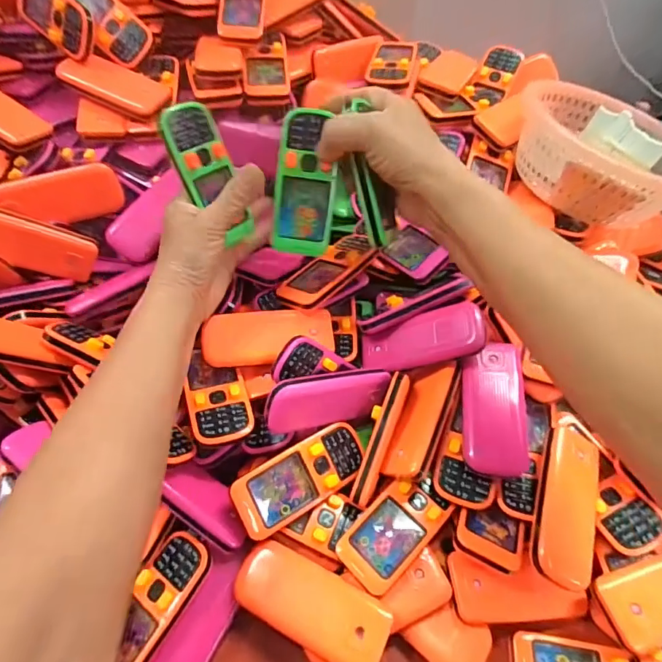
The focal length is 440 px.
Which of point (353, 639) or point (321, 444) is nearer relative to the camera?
point (353, 639)

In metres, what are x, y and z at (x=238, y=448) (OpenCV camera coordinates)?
(-0.072, 0.092, 0.347)

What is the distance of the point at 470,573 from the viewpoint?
306 millimetres

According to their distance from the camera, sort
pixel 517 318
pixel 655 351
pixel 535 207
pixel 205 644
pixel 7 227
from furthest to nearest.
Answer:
1. pixel 535 207
2. pixel 7 227
3. pixel 205 644
4. pixel 517 318
5. pixel 655 351

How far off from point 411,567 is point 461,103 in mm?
429

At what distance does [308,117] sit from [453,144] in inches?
6.66

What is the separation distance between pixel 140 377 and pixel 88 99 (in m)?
0.30

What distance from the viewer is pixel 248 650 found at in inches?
11.74

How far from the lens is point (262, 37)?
43.2 cm

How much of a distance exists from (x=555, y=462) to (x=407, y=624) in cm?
15.0

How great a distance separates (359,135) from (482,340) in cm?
17.0

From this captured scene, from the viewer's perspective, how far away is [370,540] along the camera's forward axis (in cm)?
31.7

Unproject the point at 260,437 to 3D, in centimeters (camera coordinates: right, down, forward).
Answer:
(-5.5, 8.4, 35.0)

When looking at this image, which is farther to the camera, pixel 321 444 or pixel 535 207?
pixel 535 207

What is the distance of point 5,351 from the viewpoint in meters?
0.30

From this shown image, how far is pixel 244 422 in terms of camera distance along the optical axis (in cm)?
32.6

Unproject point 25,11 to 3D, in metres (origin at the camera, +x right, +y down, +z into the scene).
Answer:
(-0.285, -0.298, 0.413)

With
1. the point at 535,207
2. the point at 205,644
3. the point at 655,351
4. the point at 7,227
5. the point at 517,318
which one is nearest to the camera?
the point at 655,351

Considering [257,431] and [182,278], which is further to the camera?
[257,431]

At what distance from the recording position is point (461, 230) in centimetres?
27.6

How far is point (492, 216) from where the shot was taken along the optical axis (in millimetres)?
263

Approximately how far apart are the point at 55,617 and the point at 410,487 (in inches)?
8.95

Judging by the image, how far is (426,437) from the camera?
32.4 cm
